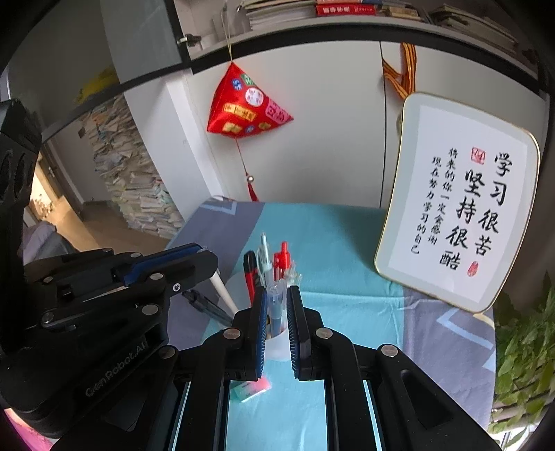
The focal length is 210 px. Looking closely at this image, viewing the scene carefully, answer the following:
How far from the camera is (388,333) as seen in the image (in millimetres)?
207

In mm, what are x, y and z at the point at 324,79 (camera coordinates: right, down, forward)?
(108, -350, 370)

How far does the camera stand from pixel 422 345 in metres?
0.182

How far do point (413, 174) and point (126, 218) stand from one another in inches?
69.98

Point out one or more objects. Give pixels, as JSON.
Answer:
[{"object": "cup", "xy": [276, 347]}]

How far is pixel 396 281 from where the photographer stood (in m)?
0.246

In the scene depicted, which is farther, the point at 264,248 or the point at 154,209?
the point at 154,209

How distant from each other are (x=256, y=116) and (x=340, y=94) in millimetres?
196

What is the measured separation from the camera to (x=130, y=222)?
1402 millimetres

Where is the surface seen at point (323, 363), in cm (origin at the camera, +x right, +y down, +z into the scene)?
(1.7, 4.6, 6.7)

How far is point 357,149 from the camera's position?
18.57 inches

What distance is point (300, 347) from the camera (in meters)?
0.071

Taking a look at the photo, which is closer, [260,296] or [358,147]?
[260,296]

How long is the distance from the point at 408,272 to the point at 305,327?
0.715 ft

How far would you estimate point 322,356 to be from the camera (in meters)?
0.070

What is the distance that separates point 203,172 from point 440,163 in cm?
63.6

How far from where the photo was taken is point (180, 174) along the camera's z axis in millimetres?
670

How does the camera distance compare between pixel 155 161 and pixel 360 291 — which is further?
pixel 155 161
